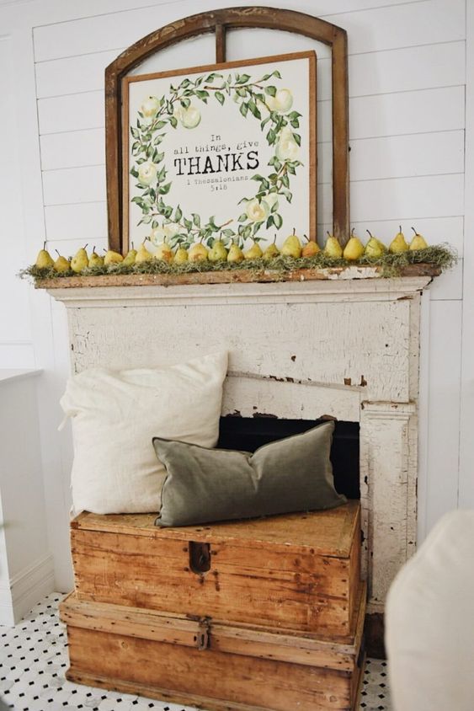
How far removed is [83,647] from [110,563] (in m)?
0.34

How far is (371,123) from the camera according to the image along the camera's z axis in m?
1.93

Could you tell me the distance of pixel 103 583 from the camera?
1.83m

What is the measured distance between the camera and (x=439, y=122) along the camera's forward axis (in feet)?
6.14

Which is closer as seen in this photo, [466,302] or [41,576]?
[466,302]

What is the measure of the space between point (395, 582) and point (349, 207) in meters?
1.45

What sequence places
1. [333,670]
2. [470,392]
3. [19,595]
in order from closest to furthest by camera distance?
1. [333,670]
2. [470,392]
3. [19,595]

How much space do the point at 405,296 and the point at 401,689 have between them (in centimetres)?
130

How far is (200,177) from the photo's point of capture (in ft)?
6.82

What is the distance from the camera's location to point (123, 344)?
2.18m

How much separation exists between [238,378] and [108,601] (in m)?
0.88

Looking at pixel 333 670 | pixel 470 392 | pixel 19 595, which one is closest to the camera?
pixel 333 670

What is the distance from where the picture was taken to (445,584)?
803 mm

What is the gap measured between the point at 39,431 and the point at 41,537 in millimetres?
480

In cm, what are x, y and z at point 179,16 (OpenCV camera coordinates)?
(-22, -128, 209)

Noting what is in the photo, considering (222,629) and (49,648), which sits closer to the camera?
(222,629)

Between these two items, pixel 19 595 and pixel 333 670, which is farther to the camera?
pixel 19 595

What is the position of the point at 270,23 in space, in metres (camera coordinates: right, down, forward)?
(0.12, -1.18, 1.96)

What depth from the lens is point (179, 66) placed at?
2.12m

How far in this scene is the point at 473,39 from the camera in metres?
1.81

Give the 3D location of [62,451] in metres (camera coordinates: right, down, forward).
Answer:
(-0.77, 0.43, 2.46)

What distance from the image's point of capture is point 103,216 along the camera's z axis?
228 cm

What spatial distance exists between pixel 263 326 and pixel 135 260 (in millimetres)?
533
